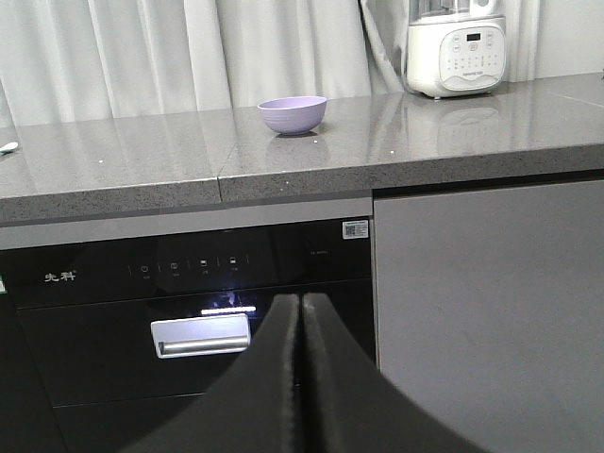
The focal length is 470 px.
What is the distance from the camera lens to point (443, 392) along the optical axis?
858 mm

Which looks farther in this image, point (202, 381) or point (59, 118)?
point (59, 118)

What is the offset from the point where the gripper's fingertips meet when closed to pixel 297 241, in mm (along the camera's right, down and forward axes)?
(-7, 16, 624)

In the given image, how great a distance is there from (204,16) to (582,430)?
122.9 cm

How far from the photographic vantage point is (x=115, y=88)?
49.47 inches

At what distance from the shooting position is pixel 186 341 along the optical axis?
0.811 metres

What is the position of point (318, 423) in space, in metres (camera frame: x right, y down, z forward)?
(0.003, 0.034, 0.077)

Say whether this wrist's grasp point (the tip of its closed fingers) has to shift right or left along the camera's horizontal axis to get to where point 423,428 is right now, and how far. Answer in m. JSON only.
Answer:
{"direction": "right", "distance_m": 0.017}

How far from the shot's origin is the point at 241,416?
0.067 metres

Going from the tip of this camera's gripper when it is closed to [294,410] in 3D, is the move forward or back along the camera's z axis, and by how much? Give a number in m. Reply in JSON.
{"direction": "back", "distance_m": 0.042}

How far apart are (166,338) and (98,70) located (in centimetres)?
80.0

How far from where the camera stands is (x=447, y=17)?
1050 millimetres

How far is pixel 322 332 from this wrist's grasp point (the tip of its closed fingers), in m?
0.026

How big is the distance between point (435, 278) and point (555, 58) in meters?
0.826

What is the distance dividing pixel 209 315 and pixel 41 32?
3.052 feet

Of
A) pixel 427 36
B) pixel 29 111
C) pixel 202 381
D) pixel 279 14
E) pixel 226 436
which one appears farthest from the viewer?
pixel 29 111

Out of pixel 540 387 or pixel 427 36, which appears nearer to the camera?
pixel 540 387

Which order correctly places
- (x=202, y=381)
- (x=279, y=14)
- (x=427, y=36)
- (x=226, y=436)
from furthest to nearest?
1. (x=279, y=14)
2. (x=427, y=36)
3. (x=202, y=381)
4. (x=226, y=436)

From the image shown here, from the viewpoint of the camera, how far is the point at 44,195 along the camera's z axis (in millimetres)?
689

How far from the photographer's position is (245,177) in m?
0.684

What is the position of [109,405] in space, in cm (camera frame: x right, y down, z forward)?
(-35.0, 35.1, 86.1)

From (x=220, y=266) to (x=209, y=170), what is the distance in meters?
0.157

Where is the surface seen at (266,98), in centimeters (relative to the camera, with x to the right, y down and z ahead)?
(-9.7, -30.9, 128.5)

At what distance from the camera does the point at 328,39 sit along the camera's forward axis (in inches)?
48.65

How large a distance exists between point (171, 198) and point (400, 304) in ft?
1.333

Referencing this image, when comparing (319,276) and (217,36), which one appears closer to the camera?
(319,276)

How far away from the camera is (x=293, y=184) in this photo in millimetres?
687
